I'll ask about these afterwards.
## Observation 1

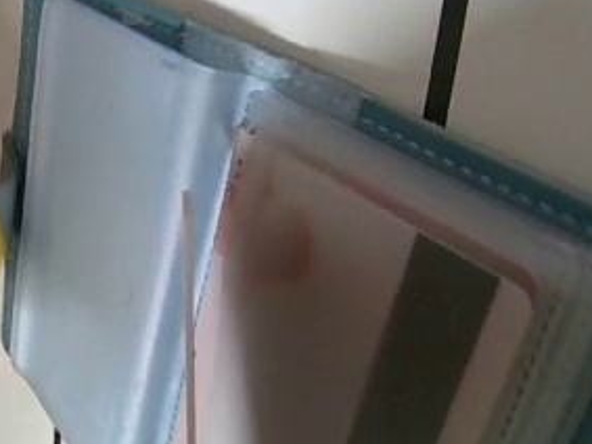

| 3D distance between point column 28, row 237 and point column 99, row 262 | 3.6 centimetres |
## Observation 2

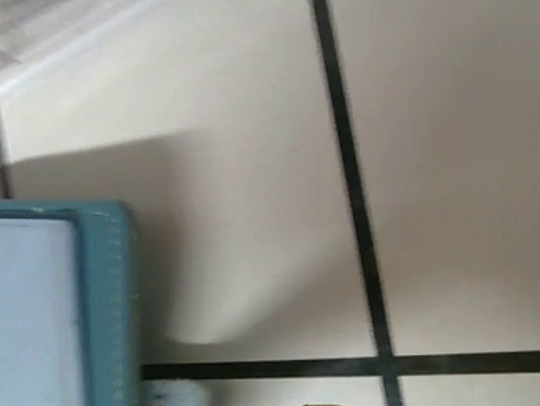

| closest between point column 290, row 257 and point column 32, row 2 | Point column 290, row 257 |
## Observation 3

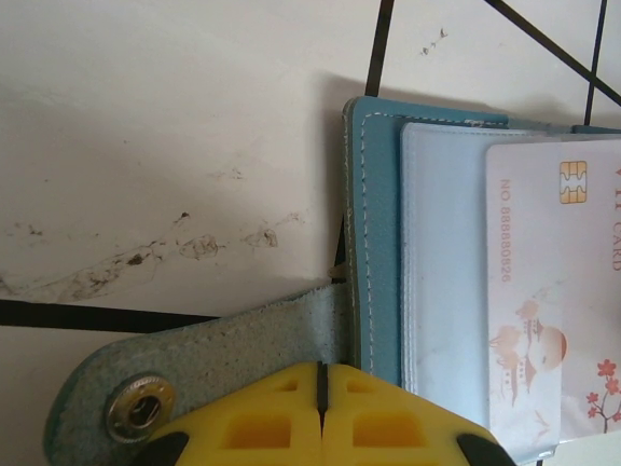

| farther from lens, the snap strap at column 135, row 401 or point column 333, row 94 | Point column 333, row 94 |
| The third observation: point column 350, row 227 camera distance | 9.1 centimetres |
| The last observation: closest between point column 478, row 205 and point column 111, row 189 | Point column 111, row 189 |
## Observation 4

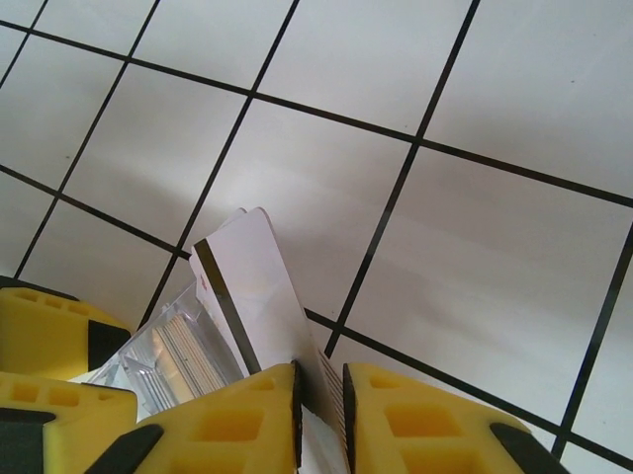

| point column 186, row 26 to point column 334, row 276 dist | 19.1 centimetres |
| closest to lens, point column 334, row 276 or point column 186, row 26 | Point column 334, row 276 |
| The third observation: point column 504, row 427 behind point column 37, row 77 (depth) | 4.9 centimetres |
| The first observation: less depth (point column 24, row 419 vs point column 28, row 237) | Point column 28, row 237 |
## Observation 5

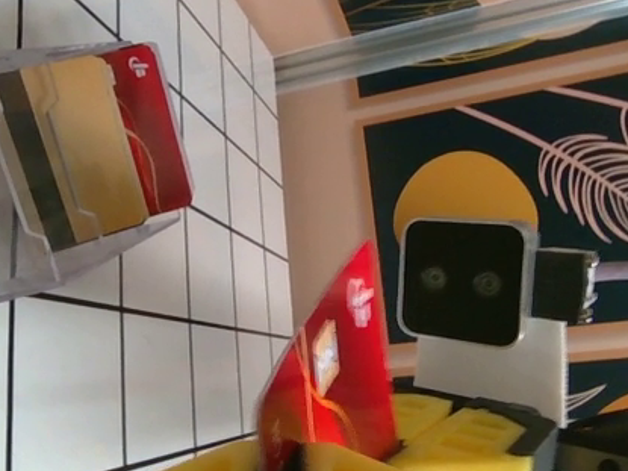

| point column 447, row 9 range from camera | 81.9 centimetres |
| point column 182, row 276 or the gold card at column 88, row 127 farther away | Point column 182, row 276 |
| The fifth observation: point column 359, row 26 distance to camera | 83.1 centimetres |
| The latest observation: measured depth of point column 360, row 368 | 11.2 centimetres |
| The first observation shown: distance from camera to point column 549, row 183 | 10.7 centimetres |
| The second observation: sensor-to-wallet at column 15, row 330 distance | 14.6 centimetres |
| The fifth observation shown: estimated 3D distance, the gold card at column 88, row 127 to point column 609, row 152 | 68.9 centimetres |
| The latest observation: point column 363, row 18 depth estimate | 81.3 centimetres |
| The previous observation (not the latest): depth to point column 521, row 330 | 16.5 centimetres |
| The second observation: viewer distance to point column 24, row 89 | 16.2 centimetres |
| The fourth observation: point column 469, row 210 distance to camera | 18.1 centimetres |
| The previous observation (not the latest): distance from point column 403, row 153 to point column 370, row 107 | 3.2 centimetres |
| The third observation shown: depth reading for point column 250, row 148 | 8.5 centimetres |
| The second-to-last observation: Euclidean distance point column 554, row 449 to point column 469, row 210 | 10.4 centimetres |
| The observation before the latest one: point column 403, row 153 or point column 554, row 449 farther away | Point column 403, row 153 |
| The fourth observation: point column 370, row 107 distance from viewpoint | 20.5 centimetres |
